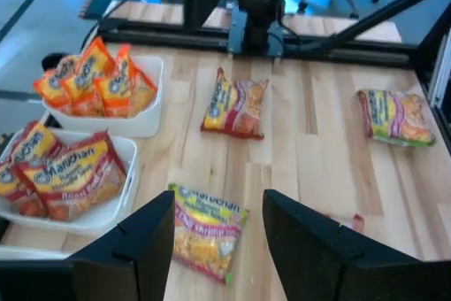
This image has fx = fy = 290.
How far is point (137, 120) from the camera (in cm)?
48.3
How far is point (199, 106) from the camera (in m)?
0.58
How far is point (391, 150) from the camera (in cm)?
51.6
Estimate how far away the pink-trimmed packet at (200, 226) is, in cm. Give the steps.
Physical size ≈ 10.5 cm
Endpoints: (188, 266), (211, 196)
Size in the image = √((211 − 188)² + (266 − 196)²) = 74 px
Distance from the camera = focal length × physical size ÷ size in the image = 290 × 10.5 ÷ 74 = 41.1 cm
